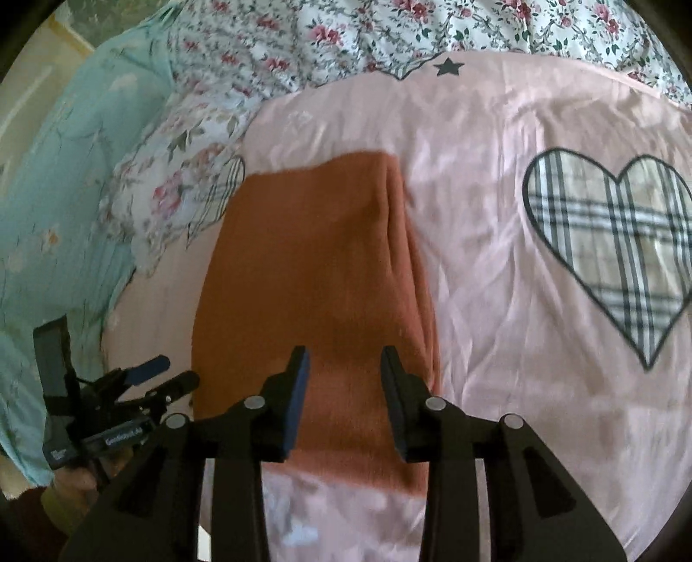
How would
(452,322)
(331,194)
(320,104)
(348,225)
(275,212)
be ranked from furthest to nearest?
1. (320,104)
2. (275,212)
3. (331,194)
4. (348,225)
5. (452,322)

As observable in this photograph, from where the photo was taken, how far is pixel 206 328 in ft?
0.817

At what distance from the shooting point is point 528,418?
0.411ft

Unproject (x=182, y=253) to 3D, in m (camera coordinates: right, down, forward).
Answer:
(-0.307, -0.056, 0.437)

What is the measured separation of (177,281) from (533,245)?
50.3cm

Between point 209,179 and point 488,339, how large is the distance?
565 mm

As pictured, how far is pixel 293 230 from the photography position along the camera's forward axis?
0.806ft

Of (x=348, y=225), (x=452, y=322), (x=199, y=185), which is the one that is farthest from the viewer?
(x=199, y=185)

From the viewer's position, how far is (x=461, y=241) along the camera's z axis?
20.3 cm

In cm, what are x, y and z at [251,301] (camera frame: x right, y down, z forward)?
(-8.4, 1.7, 23.2)

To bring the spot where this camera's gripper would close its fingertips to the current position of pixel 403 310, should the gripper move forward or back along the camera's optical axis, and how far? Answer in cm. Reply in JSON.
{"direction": "forward", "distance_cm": 3.2}

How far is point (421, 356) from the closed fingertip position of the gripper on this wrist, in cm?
4.6

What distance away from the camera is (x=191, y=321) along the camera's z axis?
1.082ft

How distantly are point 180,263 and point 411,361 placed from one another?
0.451 m

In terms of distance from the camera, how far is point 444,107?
0.236 meters

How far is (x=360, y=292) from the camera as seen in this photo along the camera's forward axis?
0.586 ft

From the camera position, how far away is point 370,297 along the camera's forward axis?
17.4cm

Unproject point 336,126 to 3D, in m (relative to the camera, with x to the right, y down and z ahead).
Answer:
(-0.010, -0.214, 0.319)

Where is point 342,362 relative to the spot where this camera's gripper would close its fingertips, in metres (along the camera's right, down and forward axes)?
(-0.002, 0.014, 0.034)

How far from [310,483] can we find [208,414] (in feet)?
0.386

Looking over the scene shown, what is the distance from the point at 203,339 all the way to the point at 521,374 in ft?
0.934

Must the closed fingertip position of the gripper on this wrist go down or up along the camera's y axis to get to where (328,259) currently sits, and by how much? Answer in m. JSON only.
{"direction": "up", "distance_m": 0.055}

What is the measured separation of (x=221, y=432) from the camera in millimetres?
65

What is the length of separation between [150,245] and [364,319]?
1.842 ft

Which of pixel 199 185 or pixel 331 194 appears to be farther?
pixel 199 185

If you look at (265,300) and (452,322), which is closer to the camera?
(452,322)

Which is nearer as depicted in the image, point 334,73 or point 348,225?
point 348,225
